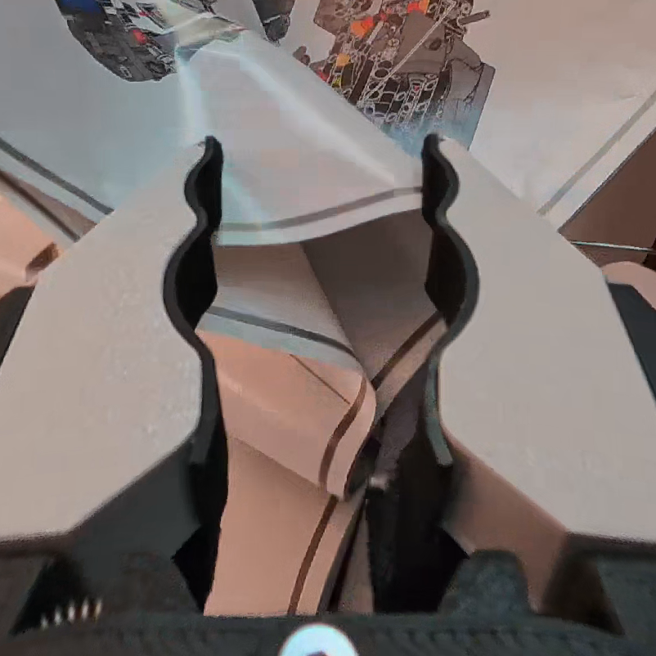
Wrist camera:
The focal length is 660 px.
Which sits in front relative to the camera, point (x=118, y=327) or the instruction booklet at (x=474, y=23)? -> Point (x=118, y=327)
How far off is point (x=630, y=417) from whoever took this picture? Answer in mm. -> 76 millimetres
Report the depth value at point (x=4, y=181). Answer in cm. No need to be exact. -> 12 centimetres
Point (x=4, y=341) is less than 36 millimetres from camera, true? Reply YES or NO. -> NO
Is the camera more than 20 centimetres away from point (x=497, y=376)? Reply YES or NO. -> NO
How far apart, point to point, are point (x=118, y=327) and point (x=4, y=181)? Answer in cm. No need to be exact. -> 5 centimetres
